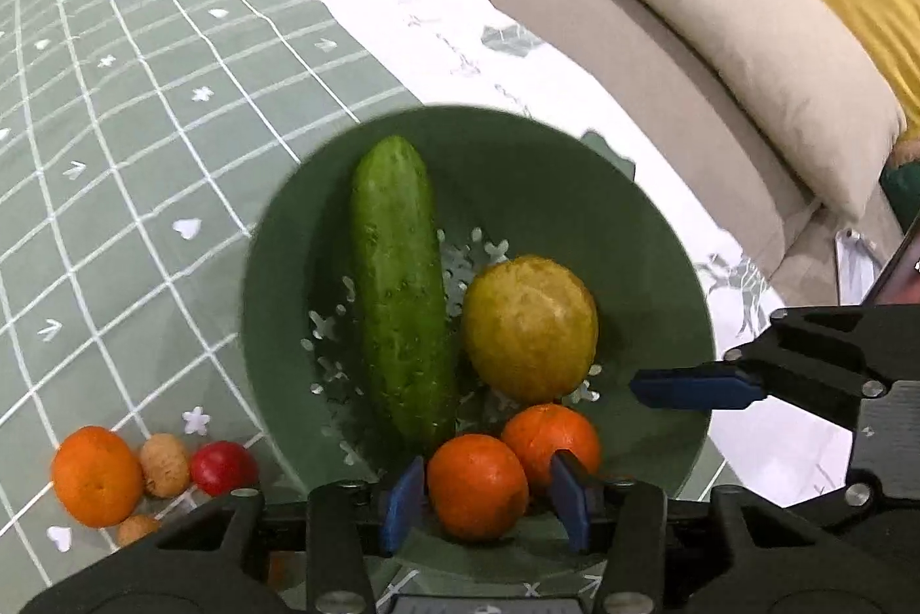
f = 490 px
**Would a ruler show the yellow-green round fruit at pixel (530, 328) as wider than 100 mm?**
No.

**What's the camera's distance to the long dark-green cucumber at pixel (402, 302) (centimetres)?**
Its depth is about 18.5 cm.

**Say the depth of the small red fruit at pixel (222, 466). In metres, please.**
Maybe 0.176 m.

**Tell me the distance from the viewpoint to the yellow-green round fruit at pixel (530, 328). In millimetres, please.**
203 mm or so.

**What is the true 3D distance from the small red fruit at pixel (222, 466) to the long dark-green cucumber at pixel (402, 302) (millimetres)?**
Looks like 101 mm.

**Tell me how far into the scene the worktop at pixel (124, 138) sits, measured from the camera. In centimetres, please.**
Around 22.2 cm.

